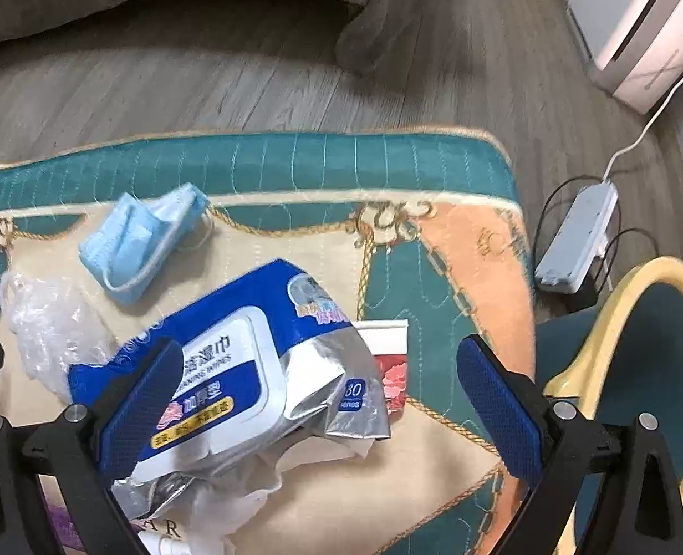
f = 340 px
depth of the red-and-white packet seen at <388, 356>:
171 mm
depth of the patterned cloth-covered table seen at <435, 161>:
209 mm
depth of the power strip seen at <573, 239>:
423 mm
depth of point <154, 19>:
567 mm
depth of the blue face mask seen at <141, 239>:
167 mm
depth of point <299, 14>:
574 mm
